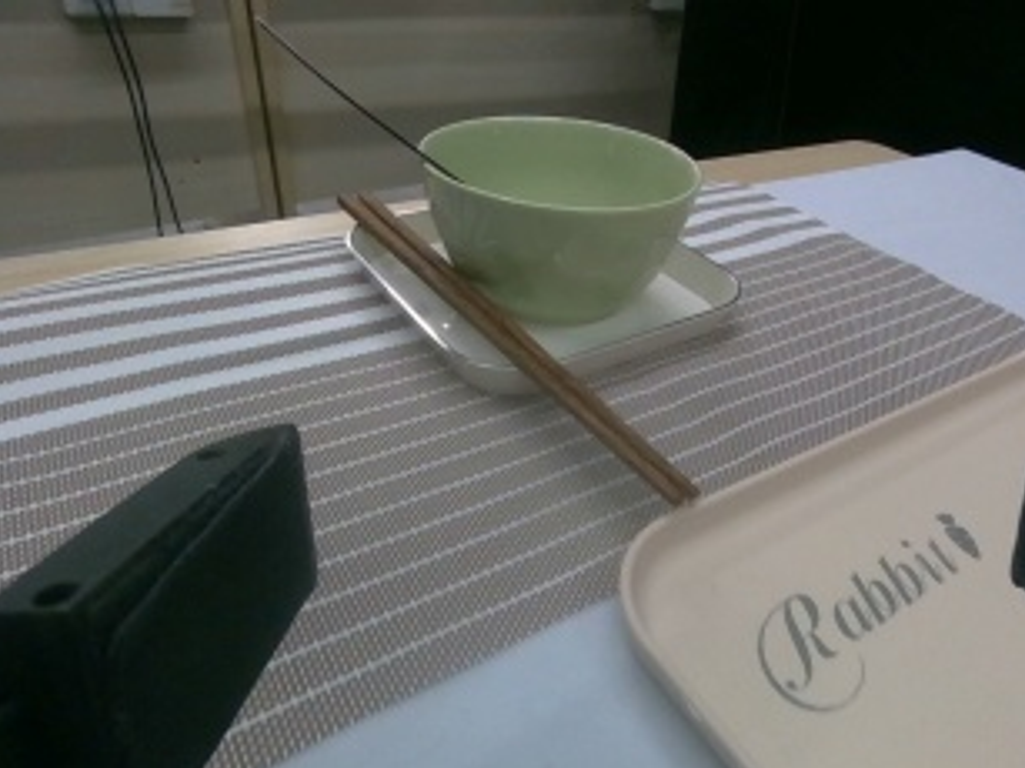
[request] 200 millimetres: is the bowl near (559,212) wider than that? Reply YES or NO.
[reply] NO
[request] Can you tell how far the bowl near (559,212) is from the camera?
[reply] Roughly 265 millimetres
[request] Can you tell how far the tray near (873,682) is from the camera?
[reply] Roughly 193 millimetres
